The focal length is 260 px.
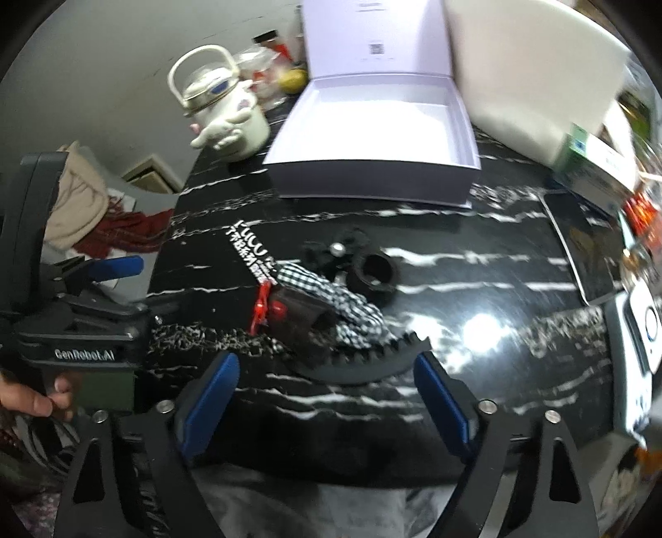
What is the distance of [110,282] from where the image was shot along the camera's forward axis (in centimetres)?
60.6

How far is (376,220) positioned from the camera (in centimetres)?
25.8

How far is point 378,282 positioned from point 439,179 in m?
0.118

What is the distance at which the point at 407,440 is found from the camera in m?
0.175

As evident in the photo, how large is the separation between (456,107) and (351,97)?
0.180m

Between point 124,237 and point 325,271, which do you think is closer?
point 325,271

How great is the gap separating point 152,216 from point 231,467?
2.951ft

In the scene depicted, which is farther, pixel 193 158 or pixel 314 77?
pixel 193 158

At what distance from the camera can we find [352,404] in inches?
7.81

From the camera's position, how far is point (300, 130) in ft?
1.023

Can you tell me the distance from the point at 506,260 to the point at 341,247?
16.6cm

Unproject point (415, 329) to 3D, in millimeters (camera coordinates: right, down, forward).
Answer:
(77, 41, 209)

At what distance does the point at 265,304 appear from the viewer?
21.9 centimetres

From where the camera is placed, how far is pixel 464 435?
61mm

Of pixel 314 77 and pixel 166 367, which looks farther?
pixel 314 77

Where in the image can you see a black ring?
(375, 271)

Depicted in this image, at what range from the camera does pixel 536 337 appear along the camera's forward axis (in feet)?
0.568

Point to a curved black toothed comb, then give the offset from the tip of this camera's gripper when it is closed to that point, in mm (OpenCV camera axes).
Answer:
(364,360), offset (30, 27, 69)

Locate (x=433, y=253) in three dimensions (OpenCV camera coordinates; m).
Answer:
(0.103, -0.028, 0.230)
